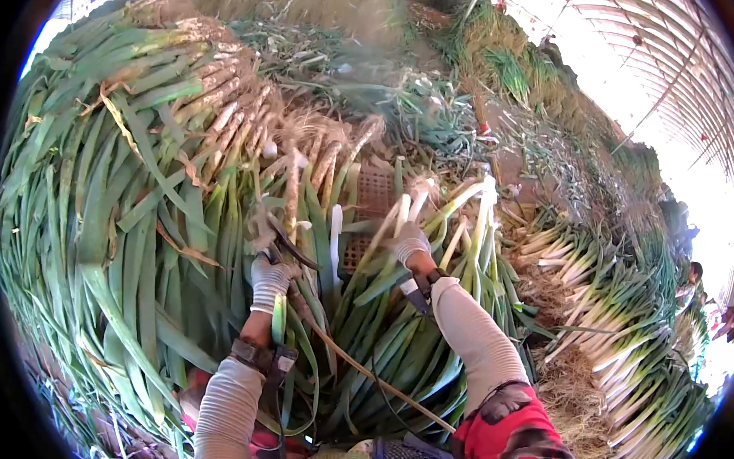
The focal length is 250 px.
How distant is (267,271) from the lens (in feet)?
1.14

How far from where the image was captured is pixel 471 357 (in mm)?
315

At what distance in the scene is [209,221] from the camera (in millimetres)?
397

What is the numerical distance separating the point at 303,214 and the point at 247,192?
0.452 ft

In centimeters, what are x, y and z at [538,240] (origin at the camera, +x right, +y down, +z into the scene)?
(85.6, 6.5, 105.6)

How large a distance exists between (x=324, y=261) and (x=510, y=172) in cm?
150.0

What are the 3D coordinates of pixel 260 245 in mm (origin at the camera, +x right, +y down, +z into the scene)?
(-172, 27, 383)

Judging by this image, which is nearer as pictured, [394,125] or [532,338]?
[532,338]

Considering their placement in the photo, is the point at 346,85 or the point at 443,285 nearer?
the point at 443,285

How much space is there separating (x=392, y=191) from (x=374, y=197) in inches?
2.58

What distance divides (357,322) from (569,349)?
705 millimetres

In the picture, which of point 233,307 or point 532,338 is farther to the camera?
point 532,338

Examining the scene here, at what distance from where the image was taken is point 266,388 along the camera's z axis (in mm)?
303

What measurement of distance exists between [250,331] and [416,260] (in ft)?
1.01

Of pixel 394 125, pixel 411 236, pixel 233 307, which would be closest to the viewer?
pixel 233 307

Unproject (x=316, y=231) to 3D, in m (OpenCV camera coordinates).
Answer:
(-0.115, 0.005, 0.565)

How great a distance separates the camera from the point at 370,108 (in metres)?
1.25

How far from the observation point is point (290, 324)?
15.00 inches

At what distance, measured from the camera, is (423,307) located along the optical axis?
406 mm

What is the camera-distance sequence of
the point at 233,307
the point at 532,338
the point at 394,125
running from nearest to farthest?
the point at 233,307, the point at 532,338, the point at 394,125

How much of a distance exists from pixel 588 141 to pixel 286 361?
148.12 inches

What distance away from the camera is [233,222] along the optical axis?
43.9 centimetres

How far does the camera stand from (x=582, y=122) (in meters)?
2.29
